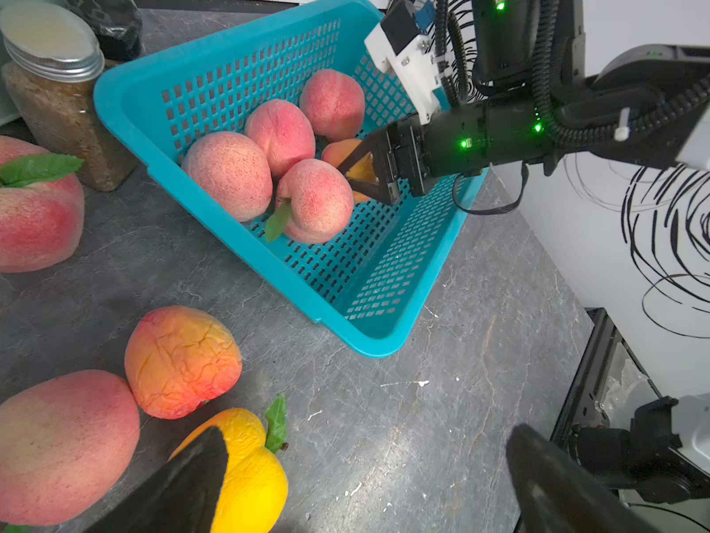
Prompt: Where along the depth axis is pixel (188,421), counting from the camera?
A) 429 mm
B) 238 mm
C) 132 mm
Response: B

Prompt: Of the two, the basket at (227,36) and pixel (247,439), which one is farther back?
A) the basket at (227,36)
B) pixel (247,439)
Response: A

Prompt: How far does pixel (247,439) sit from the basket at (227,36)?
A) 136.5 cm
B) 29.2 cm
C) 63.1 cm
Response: B

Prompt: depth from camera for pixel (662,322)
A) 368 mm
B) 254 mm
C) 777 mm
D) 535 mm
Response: D

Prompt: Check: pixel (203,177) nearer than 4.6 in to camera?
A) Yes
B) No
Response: B

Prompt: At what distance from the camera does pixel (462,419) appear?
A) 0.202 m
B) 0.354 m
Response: B

